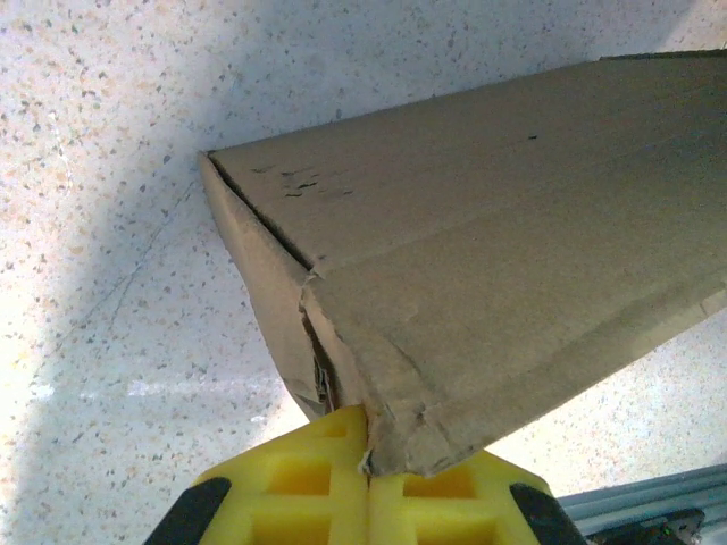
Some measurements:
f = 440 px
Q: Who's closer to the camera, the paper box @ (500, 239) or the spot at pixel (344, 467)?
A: It's the spot at pixel (344, 467).
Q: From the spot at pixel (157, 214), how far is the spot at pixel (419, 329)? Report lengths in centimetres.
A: Close to 18.7 cm.
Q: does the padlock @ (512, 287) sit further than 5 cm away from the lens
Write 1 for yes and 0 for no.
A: I can't see the padlock here.
